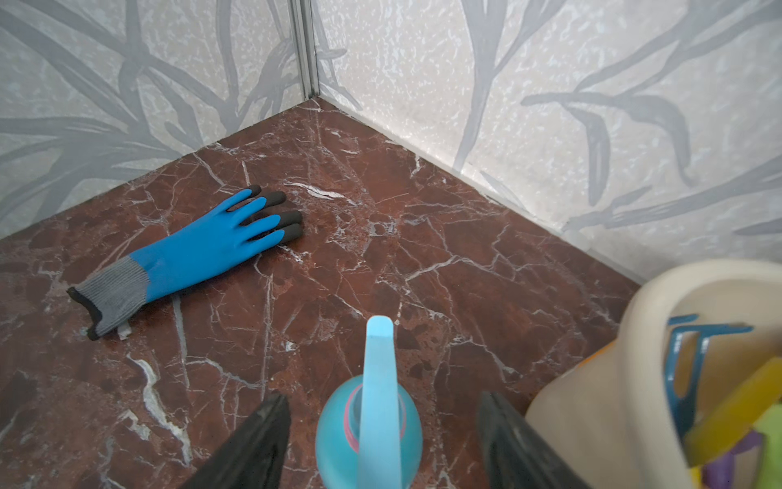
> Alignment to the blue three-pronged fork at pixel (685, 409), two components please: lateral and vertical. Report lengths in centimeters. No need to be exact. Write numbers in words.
Right by twenty centimetres, down by nine centimetres
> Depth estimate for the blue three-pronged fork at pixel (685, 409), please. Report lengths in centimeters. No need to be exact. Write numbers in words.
Eighteen centimetres
